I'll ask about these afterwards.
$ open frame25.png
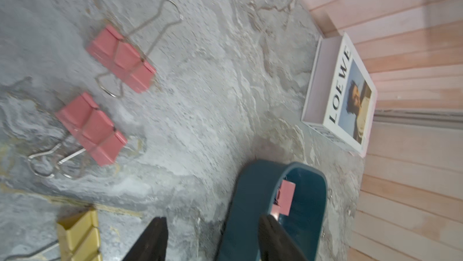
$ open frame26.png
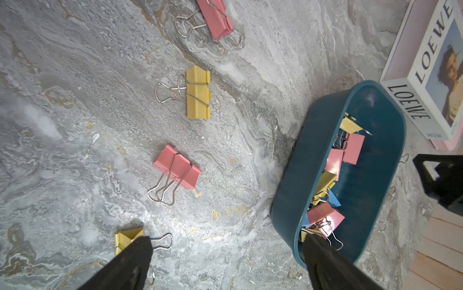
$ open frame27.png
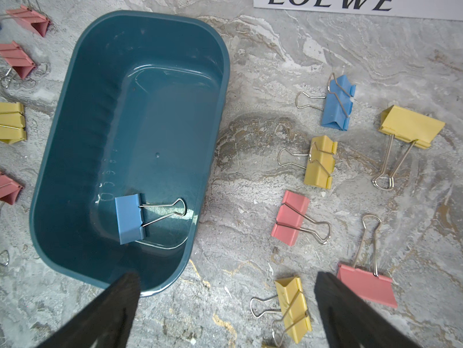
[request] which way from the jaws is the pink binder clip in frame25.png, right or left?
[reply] left
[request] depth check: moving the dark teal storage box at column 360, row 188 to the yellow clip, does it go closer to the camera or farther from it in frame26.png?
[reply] closer
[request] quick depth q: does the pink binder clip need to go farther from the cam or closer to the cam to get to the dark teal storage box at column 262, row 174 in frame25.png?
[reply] farther
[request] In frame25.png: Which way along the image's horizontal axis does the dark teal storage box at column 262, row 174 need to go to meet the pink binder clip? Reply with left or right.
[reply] left
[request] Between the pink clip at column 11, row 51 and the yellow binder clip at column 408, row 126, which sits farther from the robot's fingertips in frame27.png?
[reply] the pink clip
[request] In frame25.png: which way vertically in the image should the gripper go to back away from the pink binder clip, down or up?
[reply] down
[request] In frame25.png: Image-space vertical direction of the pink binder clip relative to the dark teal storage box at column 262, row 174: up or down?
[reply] up
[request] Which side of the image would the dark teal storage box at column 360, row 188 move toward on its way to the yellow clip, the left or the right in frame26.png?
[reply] left
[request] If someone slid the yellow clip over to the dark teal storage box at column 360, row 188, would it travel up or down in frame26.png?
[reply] down
